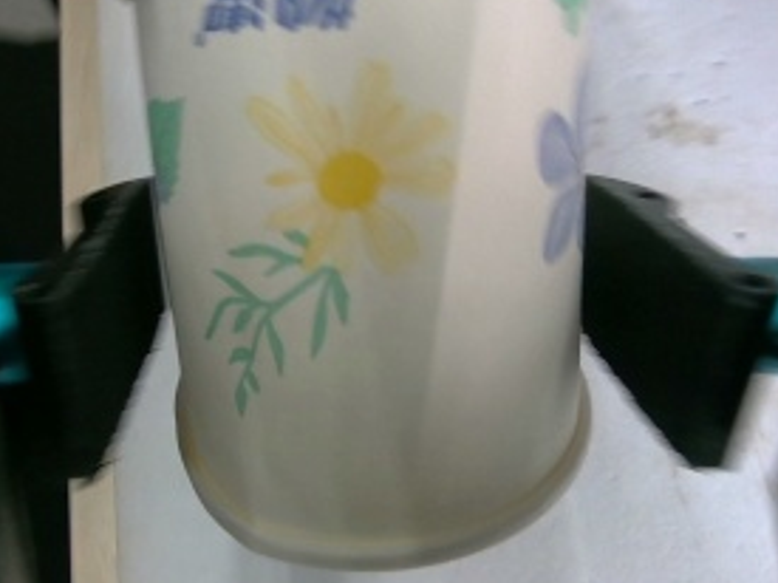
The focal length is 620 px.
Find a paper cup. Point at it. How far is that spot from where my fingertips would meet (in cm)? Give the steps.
Where the fingertips would meet: at (364, 287), depth ≈ 11.2 cm
Paper cup: at (363, 41), depth ≈ 6.9 cm
Forward = object depth - fingertip depth = 6.9 - 11.2 = -4.3 cm
Right of the fingertips ≈ -0.4 cm
Down from the fingertips ≈ -3.0 cm
Straight-line distance = sqrt(forward^2 + right^2 + down^2) = sqrt((-4.3)^2 + (-0.4)^2 + (-3.0)^2) = 5.3 cm
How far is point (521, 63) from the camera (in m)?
0.072
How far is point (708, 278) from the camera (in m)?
0.076
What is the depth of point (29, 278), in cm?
8.0
